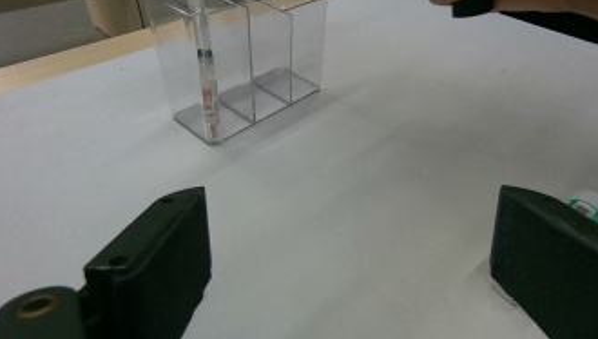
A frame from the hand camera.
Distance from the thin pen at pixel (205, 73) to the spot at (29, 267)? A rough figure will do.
Roughly 15 cm.
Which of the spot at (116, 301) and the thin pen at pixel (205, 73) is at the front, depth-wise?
The spot at (116, 301).
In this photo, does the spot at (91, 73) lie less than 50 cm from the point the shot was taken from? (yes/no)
Yes.
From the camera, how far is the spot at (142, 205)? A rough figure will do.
Roughly 26 cm.
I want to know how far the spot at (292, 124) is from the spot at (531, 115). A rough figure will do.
Roughly 22 cm.
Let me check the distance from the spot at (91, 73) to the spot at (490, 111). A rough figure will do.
Roughly 38 cm.
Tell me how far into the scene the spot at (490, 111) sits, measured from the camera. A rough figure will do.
Roughly 35 cm.
